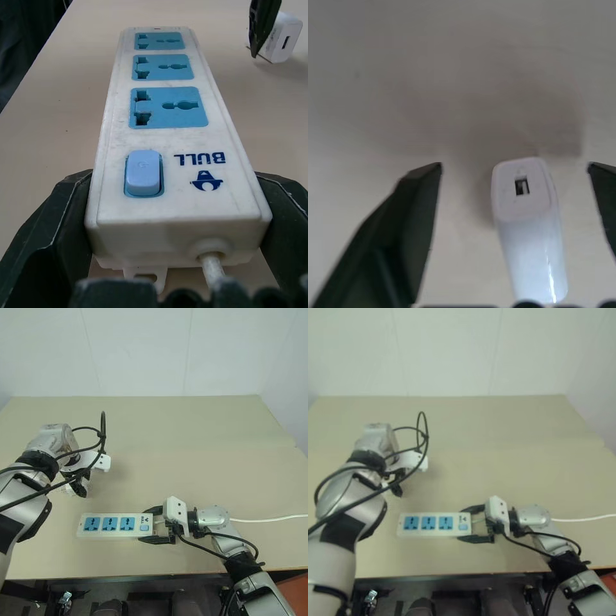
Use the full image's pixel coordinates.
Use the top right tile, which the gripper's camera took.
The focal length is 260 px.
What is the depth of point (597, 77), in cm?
9.3
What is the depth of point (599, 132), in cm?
10.4
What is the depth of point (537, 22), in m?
0.085
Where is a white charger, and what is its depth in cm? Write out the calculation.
Location: (526, 229)
Edge pixels: (498, 235), (560, 228)
Apparent size = √((560 − 498)² + (235 − 228)²) = 62 px
Physical size ≈ 2.1 cm
Distance = focal length × physical size / apparent size = 260 × 2.1 / 62 = 8.8 cm
